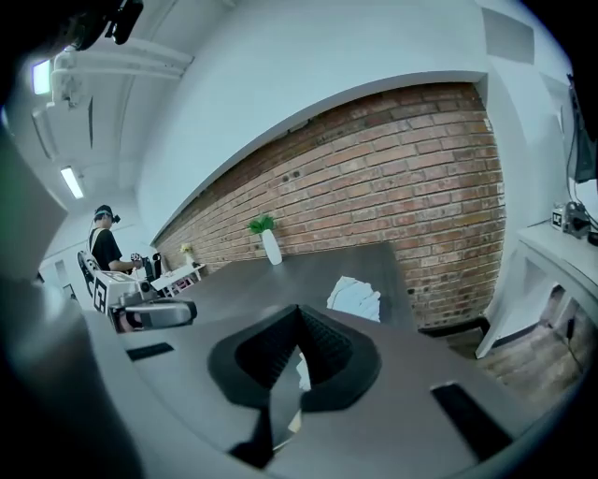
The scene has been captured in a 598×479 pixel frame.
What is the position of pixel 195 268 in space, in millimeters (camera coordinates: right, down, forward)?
(-1216, 388, 1416)

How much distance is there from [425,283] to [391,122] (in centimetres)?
81.9

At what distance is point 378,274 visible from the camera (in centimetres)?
41.8

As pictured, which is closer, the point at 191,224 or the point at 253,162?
the point at 253,162

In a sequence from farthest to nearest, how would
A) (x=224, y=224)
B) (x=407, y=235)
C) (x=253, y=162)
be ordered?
(x=224, y=224)
(x=253, y=162)
(x=407, y=235)

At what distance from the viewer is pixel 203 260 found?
1.50m

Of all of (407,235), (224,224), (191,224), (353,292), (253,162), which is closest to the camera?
(353,292)

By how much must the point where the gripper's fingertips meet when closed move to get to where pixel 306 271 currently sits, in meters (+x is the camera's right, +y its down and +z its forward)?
(0.042, 0.109, 0.499)

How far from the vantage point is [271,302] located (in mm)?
455

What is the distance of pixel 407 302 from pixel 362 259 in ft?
0.94

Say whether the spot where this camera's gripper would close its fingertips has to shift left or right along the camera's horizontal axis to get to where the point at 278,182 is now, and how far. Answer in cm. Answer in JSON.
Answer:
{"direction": "left", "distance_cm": 10.9}

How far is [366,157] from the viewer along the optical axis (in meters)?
0.56

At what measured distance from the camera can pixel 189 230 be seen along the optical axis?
1.47m

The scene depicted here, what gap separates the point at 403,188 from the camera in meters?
0.53

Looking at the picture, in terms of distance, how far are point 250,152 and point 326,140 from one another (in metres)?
0.44

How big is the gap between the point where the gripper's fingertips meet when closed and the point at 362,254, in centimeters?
55.9

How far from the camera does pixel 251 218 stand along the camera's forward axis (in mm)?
950

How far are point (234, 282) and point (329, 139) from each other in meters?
0.89

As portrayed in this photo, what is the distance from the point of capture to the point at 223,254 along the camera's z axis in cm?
123.6

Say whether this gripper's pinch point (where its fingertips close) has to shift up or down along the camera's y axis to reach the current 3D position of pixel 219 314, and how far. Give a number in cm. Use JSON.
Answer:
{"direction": "down", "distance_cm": 24.9}

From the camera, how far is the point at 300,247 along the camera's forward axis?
84.7 cm

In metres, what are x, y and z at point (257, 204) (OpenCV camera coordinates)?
(-0.274, -0.202, 0.893)

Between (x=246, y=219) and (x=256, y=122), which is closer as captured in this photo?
(x=256, y=122)

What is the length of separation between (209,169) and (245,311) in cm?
90.9

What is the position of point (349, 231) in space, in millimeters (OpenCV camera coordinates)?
(260, -18, 693)

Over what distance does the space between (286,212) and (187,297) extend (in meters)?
0.79

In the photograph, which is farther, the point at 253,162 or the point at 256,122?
the point at 253,162
